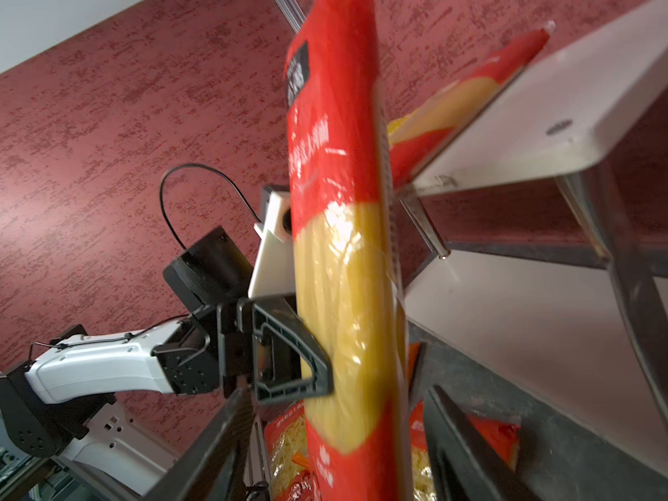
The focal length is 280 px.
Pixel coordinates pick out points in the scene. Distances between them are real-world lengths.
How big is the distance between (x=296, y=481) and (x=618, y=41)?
2.094ft

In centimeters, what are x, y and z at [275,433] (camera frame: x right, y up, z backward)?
(-12.3, -36.0, -59.9)

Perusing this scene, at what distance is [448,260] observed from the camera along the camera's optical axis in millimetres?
662

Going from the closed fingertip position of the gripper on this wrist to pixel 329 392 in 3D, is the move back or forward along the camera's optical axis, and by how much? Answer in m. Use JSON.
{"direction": "forward", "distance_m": 0.049}

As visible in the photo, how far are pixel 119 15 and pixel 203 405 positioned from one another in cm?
89.7

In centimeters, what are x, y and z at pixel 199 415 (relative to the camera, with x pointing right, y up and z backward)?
(-34.2, -39.2, -72.3)

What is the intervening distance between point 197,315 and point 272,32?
0.777 metres

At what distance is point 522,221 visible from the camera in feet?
2.092

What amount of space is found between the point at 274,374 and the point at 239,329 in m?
0.038

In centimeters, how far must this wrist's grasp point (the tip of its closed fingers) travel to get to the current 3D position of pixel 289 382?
8.6

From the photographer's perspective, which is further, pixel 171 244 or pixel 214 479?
pixel 171 244

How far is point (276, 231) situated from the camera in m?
0.202

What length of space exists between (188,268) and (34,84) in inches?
27.31

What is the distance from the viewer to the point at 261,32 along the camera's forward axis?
0.744 metres

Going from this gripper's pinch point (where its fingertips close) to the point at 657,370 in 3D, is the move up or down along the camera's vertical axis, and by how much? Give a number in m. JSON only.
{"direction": "down", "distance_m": 0.025}

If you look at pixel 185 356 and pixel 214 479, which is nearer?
pixel 214 479

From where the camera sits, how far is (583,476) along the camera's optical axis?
1.002 ft

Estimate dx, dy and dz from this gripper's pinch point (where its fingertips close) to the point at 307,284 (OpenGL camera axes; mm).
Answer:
(-14, 30, -69)

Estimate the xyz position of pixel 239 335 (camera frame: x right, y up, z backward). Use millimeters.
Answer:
(-66, -56, -199)

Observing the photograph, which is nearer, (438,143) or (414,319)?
(438,143)

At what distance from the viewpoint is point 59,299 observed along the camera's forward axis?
619 mm

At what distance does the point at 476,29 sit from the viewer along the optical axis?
455 millimetres

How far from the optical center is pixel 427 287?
24.89 inches

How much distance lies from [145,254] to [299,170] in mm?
666

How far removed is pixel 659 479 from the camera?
0.272 m

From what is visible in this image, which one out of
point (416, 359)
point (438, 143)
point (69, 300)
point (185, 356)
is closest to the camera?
point (438, 143)

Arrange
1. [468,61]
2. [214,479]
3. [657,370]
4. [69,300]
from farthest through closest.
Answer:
[69,300], [468,61], [657,370], [214,479]
